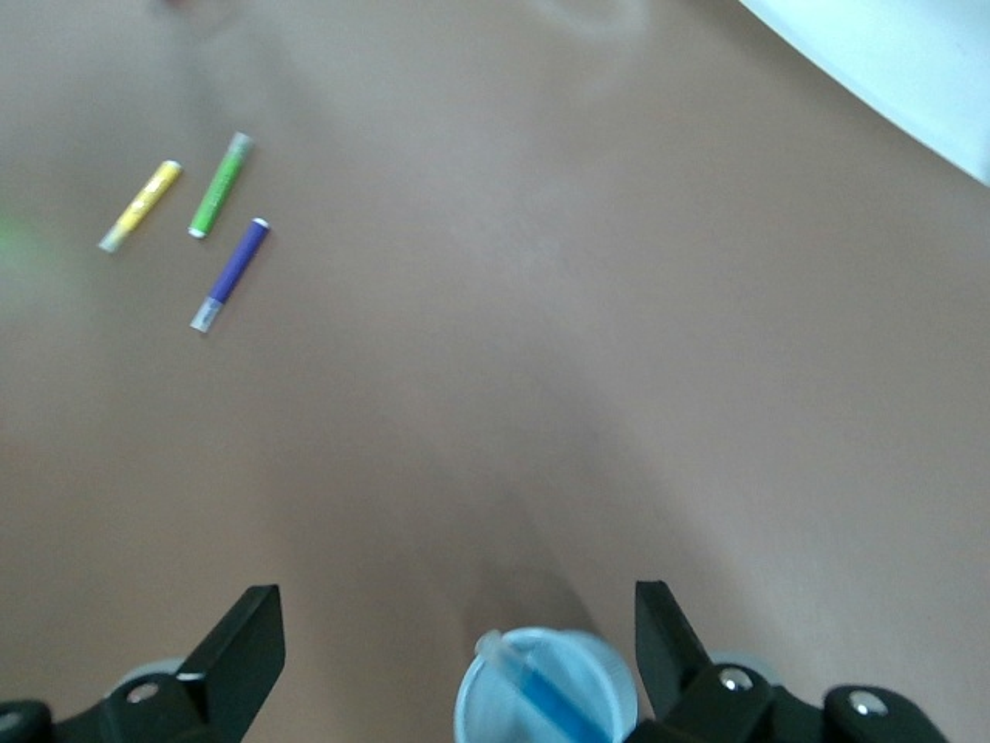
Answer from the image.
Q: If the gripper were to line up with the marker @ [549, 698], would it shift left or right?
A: Right
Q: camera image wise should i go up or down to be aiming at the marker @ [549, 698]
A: Down
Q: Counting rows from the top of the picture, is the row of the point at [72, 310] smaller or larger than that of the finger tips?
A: Smaller
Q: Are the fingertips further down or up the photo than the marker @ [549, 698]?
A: Up
